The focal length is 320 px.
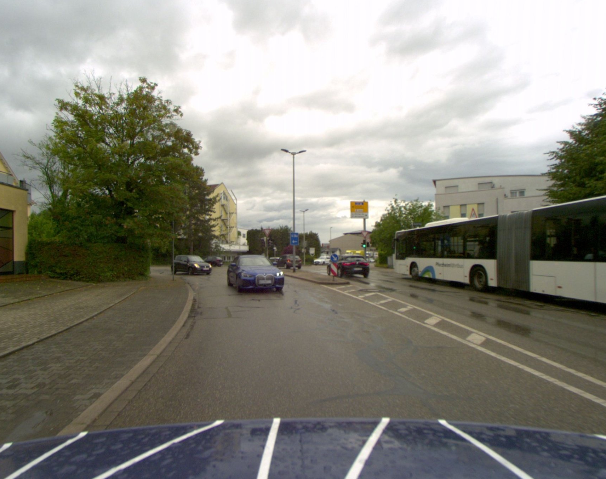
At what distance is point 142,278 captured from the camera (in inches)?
626

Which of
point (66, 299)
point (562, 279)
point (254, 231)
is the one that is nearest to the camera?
point (562, 279)

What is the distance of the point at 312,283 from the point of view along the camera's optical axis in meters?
16.1

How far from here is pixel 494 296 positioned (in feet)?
37.7

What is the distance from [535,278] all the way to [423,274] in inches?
262

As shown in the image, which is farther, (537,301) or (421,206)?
(421,206)

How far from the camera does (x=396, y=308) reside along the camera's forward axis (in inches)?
361

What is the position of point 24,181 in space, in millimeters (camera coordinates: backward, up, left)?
(-23376, 4428, 21521)

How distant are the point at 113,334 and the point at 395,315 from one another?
21.1ft

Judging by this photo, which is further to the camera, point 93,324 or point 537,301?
point 537,301

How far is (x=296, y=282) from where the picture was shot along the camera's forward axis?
17340 millimetres

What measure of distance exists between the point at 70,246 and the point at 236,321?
10833 mm

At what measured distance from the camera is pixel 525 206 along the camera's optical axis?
42.7 meters

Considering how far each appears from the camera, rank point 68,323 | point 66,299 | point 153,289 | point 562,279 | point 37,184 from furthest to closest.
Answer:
point 37,184, point 153,289, point 66,299, point 562,279, point 68,323

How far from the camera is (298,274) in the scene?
21.9 metres

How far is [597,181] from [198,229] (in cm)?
4521

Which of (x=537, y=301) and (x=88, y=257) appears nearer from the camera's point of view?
(x=537, y=301)

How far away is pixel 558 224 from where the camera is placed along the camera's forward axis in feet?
30.6

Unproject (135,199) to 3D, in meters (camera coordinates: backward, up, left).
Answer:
(-14.79, 1.89, 7.99)

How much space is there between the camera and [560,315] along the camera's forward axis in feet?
28.1

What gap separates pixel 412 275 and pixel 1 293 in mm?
17743

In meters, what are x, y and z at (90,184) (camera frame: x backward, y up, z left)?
(-14.06, 2.49, 9.72)

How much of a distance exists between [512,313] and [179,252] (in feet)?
154
